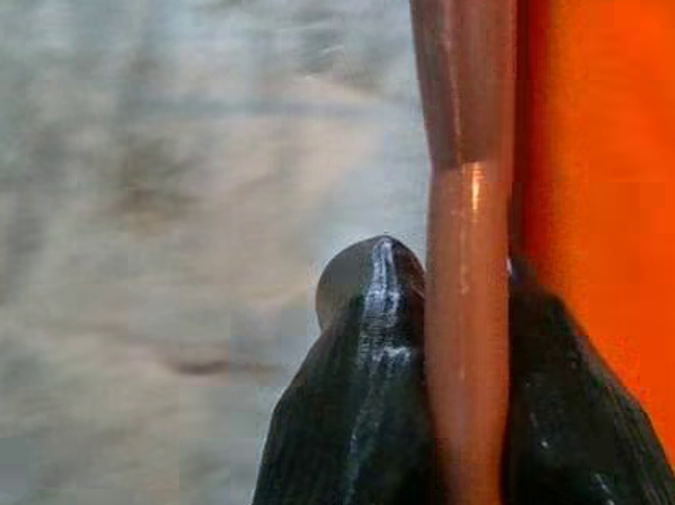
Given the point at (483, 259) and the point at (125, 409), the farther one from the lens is the point at (125, 409).
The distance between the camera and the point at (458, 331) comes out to 6.2cm.
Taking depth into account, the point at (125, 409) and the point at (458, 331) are 84.4cm apart.
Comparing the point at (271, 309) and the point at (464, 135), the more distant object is the point at (271, 309).
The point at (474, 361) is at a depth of 6.1cm.
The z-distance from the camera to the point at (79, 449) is 83.1cm.
